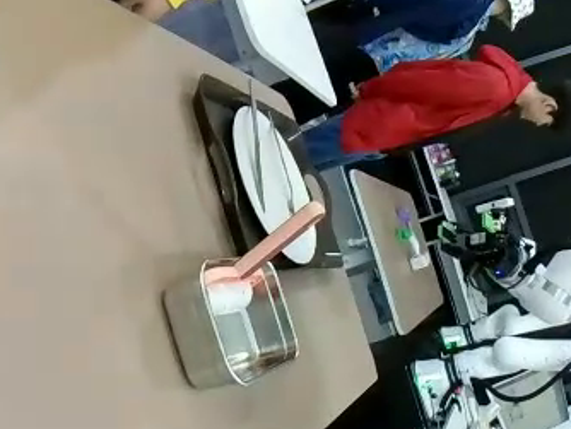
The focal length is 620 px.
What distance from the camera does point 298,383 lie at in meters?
0.811

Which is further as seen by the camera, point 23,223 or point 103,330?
point 103,330

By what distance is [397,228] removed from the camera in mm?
2457

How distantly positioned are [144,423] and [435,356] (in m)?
1.891

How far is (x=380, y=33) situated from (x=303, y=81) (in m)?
1.329

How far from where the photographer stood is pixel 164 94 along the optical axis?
0.759 m

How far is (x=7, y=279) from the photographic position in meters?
0.419

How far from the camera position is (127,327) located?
0.527 metres

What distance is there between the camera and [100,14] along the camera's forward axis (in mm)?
670

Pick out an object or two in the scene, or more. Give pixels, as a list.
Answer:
- plate [267, 173]

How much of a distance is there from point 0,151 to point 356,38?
245.1 centimetres

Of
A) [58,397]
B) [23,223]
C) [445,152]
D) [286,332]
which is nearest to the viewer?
[58,397]

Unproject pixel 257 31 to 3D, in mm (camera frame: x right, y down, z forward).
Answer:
(-60, -385, 1268)

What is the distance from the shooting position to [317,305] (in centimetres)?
98.6

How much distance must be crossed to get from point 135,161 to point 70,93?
105mm

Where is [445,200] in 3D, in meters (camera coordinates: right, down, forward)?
(1.159, -0.115, 4.433)

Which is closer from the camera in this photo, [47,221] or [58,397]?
[58,397]

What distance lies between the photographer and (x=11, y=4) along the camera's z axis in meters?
0.525
